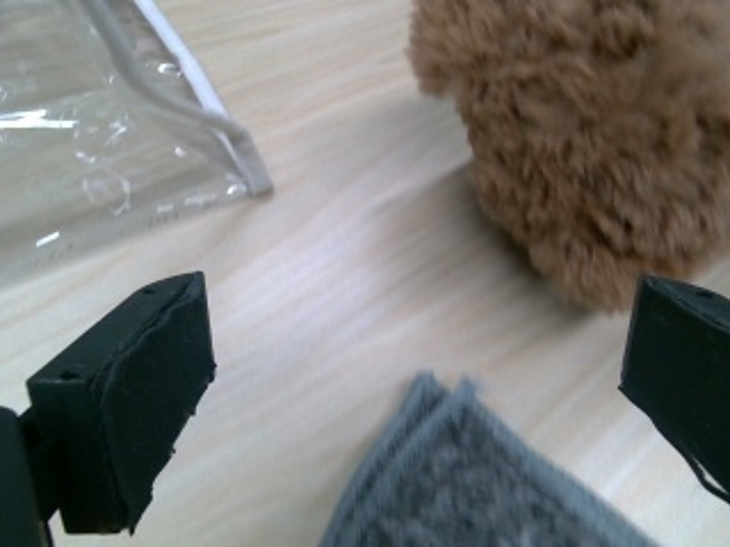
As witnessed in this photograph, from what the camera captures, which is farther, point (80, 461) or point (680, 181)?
point (680, 181)

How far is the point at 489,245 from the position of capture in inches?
9.08

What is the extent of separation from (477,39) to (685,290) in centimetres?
14.2

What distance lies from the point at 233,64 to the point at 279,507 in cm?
23.5

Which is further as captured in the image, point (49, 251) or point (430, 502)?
point (49, 251)

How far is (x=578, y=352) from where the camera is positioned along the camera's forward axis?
0.205m

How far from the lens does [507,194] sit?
0.205 meters

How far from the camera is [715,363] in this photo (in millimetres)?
73

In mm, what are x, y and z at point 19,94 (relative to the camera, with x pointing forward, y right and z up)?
(259, -180, 93)

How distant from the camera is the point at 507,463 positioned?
0.180 metres

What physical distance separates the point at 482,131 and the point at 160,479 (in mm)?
177

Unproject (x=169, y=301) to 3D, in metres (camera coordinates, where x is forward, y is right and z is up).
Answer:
(0.084, -0.033, -0.005)

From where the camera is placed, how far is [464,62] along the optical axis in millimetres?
195

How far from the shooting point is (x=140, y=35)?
287 mm

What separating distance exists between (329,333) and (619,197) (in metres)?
0.122

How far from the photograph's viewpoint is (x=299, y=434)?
180 mm

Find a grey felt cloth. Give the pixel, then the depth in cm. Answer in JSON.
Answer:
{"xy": [473, 484], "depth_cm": 17.6}

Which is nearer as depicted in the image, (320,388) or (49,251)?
(320,388)
